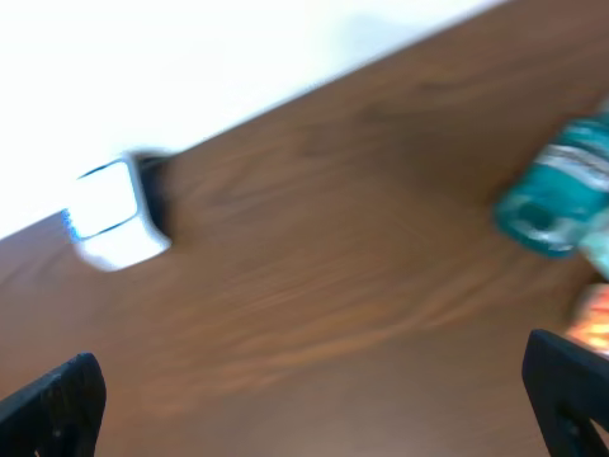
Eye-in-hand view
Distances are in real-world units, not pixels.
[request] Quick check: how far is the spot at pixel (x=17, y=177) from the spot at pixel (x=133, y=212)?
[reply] 19.3 centimeters
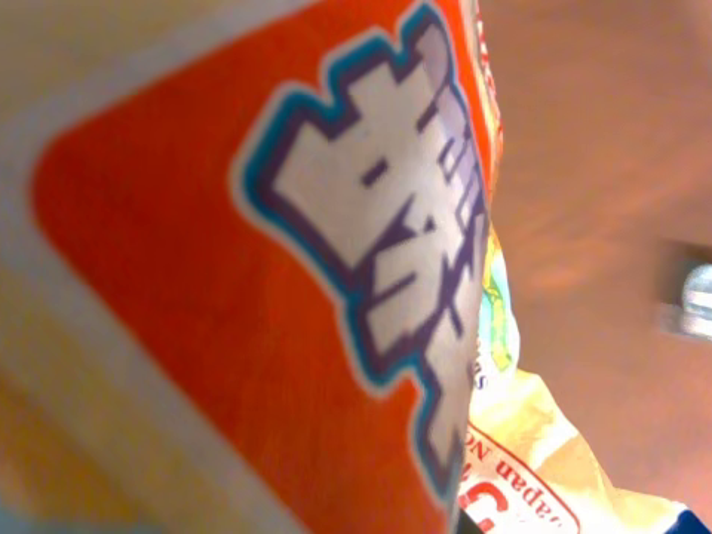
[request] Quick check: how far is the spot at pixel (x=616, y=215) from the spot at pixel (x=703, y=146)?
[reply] 11.4 centimeters
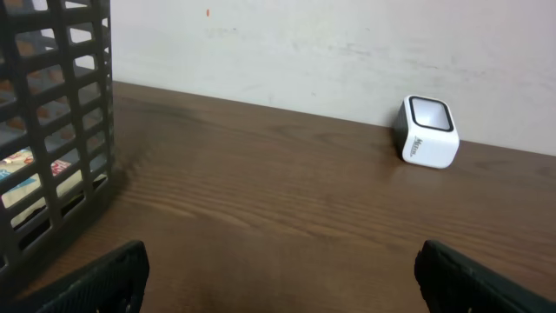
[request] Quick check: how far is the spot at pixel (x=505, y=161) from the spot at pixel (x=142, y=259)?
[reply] 66.4 centimeters
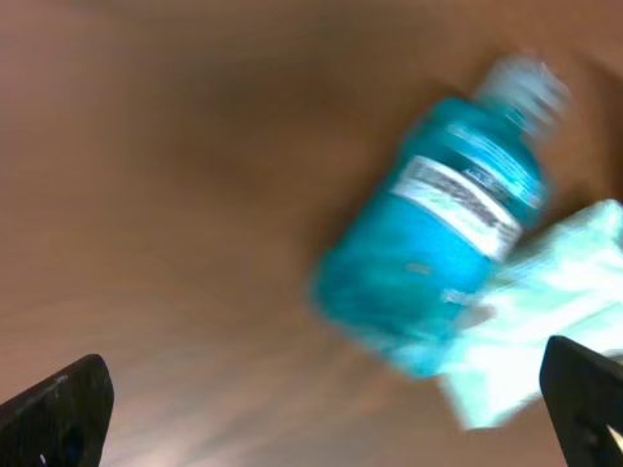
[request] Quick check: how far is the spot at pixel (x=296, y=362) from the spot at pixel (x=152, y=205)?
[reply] 10.4 centimeters
